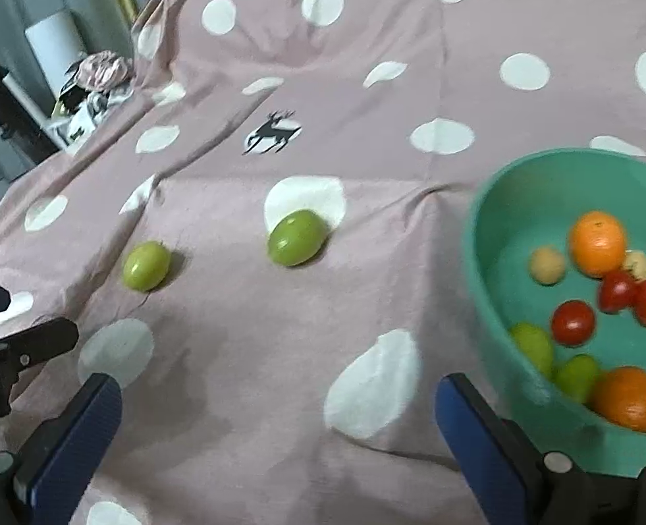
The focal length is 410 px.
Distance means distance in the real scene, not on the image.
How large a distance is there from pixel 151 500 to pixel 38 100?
172.2 centimetres

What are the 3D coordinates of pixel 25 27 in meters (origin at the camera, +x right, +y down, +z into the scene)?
(-1.090, -0.901, 1.018)

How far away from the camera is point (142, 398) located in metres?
0.246

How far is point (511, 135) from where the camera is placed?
1.263ft

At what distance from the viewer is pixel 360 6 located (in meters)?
0.528

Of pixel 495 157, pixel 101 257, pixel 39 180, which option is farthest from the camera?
pixel 39 180

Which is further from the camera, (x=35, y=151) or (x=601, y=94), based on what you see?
(x=35, y=151)

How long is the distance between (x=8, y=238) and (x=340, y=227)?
442mm

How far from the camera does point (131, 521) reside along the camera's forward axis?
15.3cm

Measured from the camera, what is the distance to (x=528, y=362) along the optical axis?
0.462 feet

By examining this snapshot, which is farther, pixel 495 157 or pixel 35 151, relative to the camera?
pixel 35 151

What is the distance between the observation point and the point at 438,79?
481 mm

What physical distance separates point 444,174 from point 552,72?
276mm

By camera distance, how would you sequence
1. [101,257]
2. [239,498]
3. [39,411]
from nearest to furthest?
[239,498] < [39,411] < [101,257]

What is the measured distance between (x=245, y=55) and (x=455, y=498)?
0.683 m

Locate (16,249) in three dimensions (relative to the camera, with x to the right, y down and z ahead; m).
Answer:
(-0.387, -0.017, 0.406)

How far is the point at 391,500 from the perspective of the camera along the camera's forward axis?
5.78 inches

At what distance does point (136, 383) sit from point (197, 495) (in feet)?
0.335

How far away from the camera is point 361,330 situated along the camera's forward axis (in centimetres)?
25.9

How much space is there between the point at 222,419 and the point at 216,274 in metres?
0.130

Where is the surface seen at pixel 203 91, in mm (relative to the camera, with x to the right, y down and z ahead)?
(-193, -287, 610)

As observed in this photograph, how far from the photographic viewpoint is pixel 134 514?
0.155 meters
